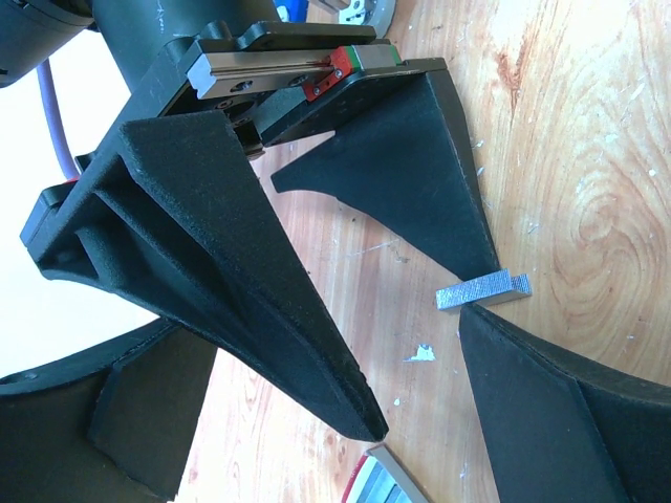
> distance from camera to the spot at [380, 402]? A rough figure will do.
20 centimetres.
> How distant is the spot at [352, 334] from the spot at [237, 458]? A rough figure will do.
It comes to 17 centimetres.
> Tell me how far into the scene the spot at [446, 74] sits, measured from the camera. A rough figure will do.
I'd estimate 15 centimetres.
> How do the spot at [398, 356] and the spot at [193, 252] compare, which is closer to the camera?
The spot at [193, 252] is closer to the camera.
